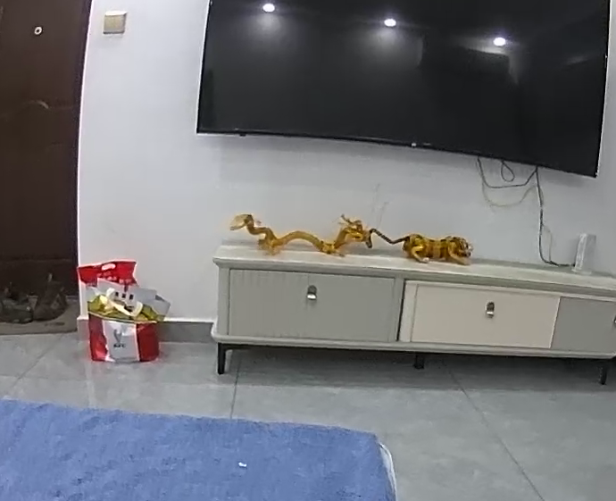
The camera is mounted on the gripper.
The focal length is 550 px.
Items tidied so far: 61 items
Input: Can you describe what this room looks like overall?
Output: It is a room with white walls and a grey tiled floor, with a large dark TV mounted above a low grey and cream cabinet. Two golden animal figures stand on the cabinet, and a red and white bag sits on the floor near a dark brown door. Part of a blue fabric surface shows in the foreground.
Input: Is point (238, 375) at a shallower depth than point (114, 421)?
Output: no
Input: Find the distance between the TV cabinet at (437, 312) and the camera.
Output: 1.9 meters
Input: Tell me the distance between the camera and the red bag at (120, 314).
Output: 1.9 meters
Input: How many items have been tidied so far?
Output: So far, 61 items have been tidied.
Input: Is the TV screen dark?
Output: Yes, it's dark.
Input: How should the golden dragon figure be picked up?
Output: Gently, by the middle of its body.
